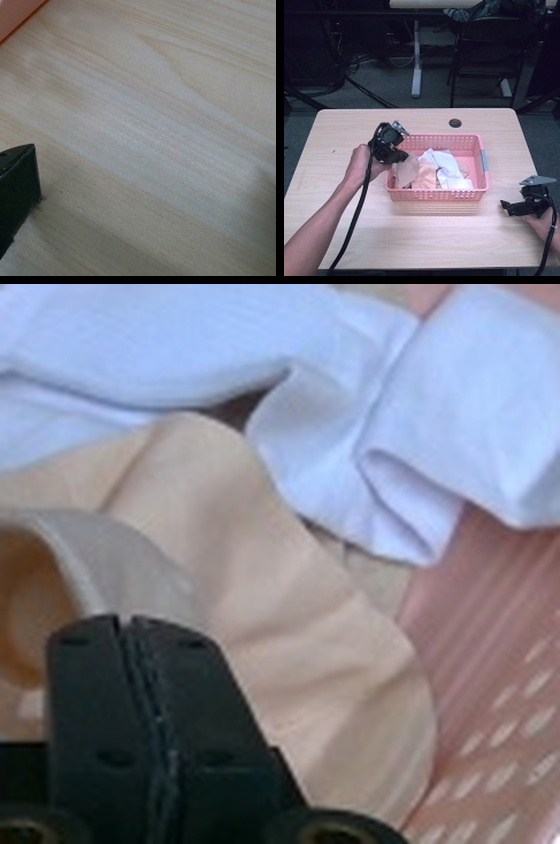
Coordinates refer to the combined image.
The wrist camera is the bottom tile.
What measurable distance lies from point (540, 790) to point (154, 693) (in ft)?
0.357

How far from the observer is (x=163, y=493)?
8.24 inches

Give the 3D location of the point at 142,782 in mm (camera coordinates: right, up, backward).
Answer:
(-12, -19, -81)

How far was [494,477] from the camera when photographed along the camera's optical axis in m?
0.276

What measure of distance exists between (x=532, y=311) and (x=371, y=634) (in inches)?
4.69

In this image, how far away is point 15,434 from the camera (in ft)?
0.746

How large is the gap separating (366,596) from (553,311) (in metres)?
0.116

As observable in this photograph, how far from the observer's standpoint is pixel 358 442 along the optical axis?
26.4 cm

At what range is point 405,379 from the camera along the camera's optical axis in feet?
0.918

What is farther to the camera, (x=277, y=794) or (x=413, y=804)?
(x=413, y=804)

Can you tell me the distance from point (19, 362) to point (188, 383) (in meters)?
0.047

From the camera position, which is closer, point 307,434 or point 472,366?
point 307,434

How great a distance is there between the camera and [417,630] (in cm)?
27.0

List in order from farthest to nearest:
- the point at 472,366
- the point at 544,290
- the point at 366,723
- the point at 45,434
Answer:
the point at 544,290, the point at 472,366, the point at 366,723, the point at 45,434

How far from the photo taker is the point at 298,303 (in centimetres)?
28.0

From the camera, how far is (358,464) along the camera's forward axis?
0.261 metres

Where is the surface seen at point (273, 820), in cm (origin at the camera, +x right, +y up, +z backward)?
(-0.1, -2.1, -7.8)

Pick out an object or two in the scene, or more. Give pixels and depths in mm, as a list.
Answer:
- white socks (332,375): 263 mm
